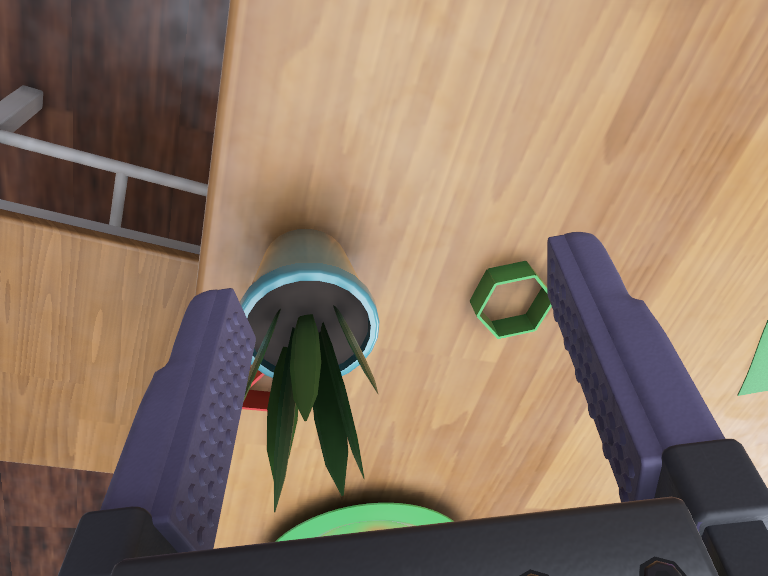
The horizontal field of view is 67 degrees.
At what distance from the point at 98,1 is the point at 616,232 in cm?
92.6

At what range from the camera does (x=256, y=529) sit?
55.8 centimetres

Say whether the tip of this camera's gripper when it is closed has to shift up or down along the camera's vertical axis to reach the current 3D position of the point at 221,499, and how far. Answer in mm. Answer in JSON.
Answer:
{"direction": "down", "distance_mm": 38}

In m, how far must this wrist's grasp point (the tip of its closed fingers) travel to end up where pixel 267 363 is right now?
0.237

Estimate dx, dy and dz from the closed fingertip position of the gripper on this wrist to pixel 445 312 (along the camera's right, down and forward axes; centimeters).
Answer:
(4.6, 1.8, 31.2)

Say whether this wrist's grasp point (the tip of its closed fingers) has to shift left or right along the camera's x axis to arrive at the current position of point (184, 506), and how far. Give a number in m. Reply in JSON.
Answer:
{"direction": "left", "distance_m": 0.033}

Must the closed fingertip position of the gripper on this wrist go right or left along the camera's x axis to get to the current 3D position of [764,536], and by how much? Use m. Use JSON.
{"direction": "right", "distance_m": 0.044}

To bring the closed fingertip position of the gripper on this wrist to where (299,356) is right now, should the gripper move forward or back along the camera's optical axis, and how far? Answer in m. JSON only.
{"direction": "forward", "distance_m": 0.168}

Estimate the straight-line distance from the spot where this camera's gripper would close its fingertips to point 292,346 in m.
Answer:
0.189

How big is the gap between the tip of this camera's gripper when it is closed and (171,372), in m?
0.050

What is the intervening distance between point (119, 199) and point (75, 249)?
265mm

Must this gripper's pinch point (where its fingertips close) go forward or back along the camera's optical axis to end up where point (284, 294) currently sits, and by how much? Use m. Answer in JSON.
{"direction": "forward", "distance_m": 0.197}

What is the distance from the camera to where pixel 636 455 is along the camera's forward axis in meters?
0.082

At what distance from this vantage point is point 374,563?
2.57 inches

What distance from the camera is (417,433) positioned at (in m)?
0.514

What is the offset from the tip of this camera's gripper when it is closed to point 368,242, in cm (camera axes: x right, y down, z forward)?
(-1.3, -3.2, 26.8)

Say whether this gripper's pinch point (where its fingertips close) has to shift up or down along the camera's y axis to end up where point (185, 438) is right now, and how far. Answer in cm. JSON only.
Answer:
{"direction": "down", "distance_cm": 2.5}

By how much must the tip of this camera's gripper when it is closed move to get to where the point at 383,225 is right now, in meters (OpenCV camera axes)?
(-0.002, -0.043, 0.263)

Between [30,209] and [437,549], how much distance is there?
0.798 metres

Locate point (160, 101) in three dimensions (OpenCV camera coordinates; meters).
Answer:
(-0.404, -0.337, 1.039)
